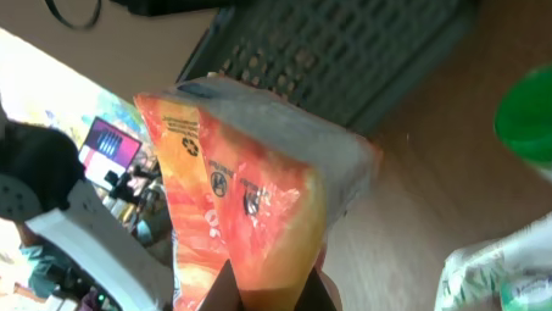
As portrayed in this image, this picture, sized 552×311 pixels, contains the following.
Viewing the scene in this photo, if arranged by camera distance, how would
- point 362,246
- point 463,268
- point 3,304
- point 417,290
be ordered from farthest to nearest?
point 3,304 > point 362,246 > point 417,290 > point 463,268

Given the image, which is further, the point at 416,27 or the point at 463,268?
the point at 416,27

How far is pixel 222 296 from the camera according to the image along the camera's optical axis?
0.244 ft

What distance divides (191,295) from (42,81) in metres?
2.561

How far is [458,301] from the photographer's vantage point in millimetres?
300

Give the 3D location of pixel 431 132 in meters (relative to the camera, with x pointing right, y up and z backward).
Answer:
(0.192, 0.029, -0.491)

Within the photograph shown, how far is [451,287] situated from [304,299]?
27.4 cm

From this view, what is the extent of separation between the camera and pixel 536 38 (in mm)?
421

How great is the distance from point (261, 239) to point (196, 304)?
0.213 feet

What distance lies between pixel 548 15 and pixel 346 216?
33.2cm

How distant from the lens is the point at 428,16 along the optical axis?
514 millimetres

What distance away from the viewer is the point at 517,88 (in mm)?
295

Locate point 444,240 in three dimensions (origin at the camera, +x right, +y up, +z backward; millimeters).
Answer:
(163, -83, -393)

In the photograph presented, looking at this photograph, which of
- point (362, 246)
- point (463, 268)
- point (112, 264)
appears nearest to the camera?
point (463, 268)

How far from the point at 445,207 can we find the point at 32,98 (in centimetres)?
250.3

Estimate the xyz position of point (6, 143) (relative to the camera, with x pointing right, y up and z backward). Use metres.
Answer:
(-0.274, 0.012, -0.392)

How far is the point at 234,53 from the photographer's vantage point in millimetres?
522

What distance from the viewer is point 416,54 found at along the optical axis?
1.799 feet

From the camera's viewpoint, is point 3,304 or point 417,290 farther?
point 3,304

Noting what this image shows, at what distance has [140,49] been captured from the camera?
733 millimetres

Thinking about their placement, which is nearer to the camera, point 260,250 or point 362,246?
point 260,250

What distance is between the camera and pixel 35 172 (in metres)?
0.386

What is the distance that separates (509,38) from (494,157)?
164 mm
